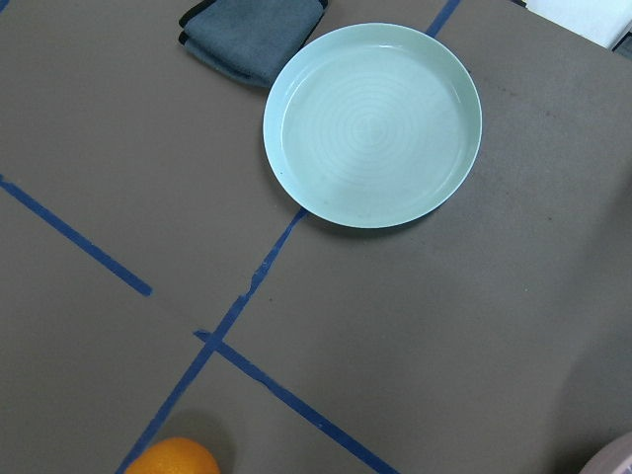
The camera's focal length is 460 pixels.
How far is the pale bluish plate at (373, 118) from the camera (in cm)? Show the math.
True span: about 18.8 cm
Edges: (264, 125), (481, 125)
Apparent span = 481 - 264 = 217 px
Distance from the camera = focal length * true span / apparent span = 460 * 18.8 / 217 = 39.9 cm
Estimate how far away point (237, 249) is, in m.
0.40
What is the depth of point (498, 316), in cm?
36.8
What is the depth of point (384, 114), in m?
0.41
